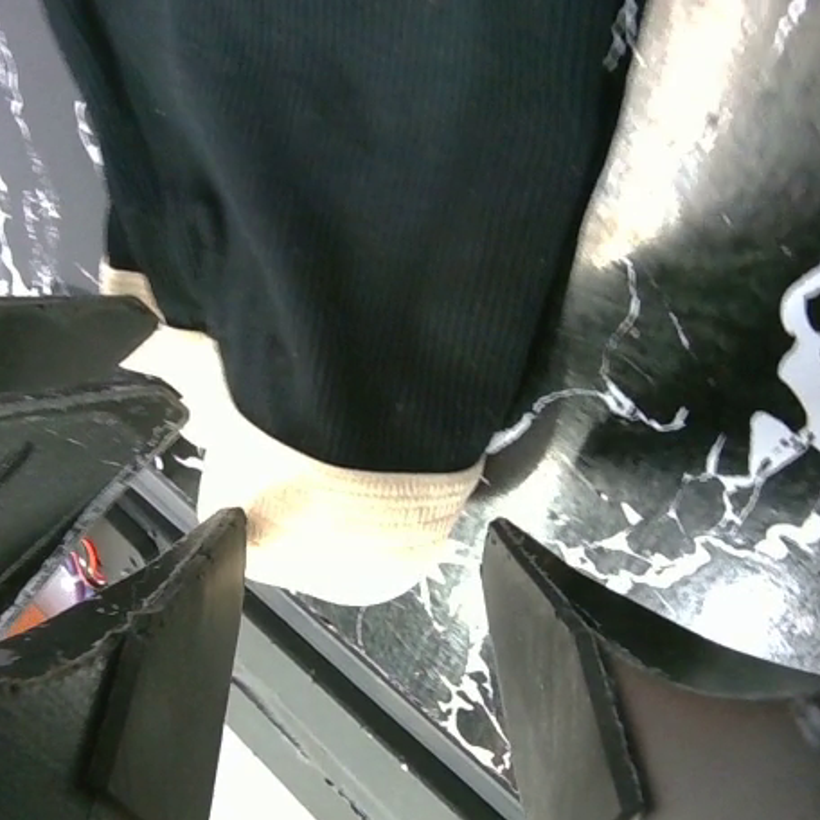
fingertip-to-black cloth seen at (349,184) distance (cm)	7
